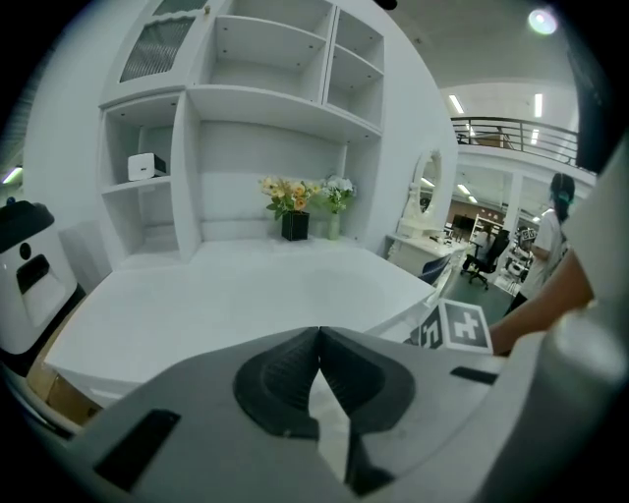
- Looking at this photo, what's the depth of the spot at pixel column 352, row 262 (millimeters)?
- Close to 517 millimeters.
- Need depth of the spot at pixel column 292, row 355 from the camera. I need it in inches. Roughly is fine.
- 3 inches, roughly.
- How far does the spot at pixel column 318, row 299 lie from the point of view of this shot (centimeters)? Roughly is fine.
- Looks like 32 centimeters.
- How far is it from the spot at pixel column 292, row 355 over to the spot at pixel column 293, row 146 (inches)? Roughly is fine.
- Close to 30 inches.
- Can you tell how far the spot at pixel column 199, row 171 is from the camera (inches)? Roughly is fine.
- 18 inches, roughly.
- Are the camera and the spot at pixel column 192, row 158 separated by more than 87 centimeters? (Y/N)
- N.
